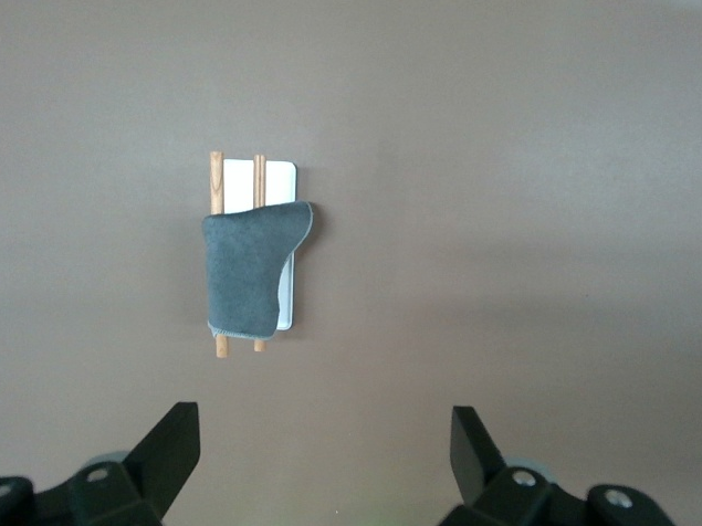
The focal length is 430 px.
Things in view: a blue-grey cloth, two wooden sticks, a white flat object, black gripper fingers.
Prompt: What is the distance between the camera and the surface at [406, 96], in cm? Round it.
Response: 58 cm

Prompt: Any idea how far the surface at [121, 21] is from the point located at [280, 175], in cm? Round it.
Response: 30 cm

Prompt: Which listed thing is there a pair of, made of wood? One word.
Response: Sticks

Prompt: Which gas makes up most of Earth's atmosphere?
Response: Nitrogen

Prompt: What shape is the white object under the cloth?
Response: A rectangle with rounded corners

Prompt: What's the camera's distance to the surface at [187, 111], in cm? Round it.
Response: 59 cm

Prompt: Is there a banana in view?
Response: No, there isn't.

